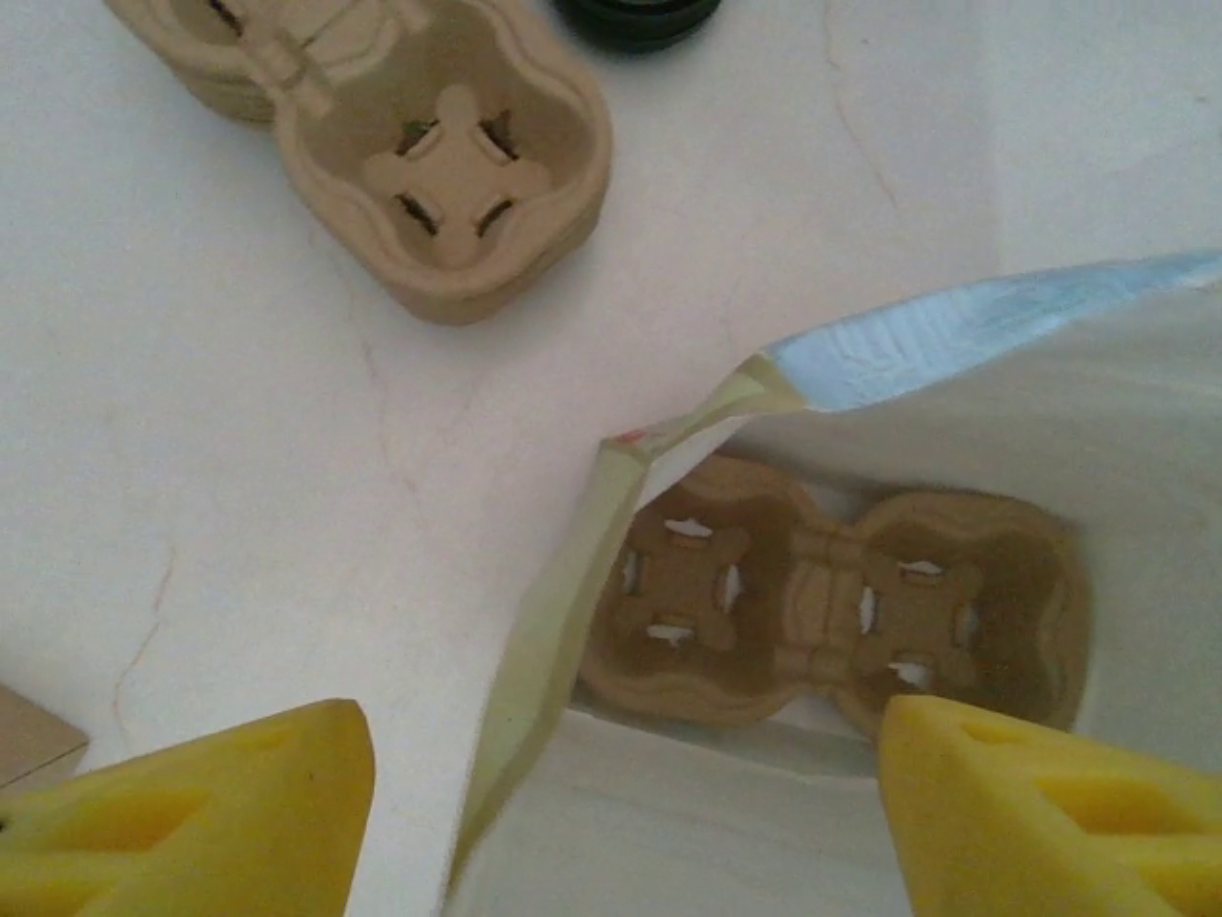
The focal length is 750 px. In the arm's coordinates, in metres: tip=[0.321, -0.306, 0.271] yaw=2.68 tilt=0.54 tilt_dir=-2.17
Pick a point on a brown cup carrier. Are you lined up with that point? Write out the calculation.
Brown cup carrier: pixel (948, 593)
Going straight down, the gripper lands at: (580, 579)
Offset right in the image ≈ 0.172 m
Offset up in the image ≈ -0.011 m
Image right, in the arm's axes = (cos(yaw), sin(yaw)) = (cos(2.68), sin(2.68)) = (-0.895, 0.445)
Image up, in the arm's axes = (-sin(yaw), cos(yaw)) = (-0.445, -0.895)
Move = offset right × image right + offset up × image up = 0.172 × (-0.895, 0.445) + (-0.011) × (-0.445, -0.895) = (-0.149, 0.086) m
New position = tip + move = (0.321, -0.306) + (-0.149, 0.086) = (0.172, -0.220) m
Distance to move = √((-0.149)² + 0.086²) = 0.172 m
Lined up (within 0.02 m)? 0.172 ≥ 0.02, so no
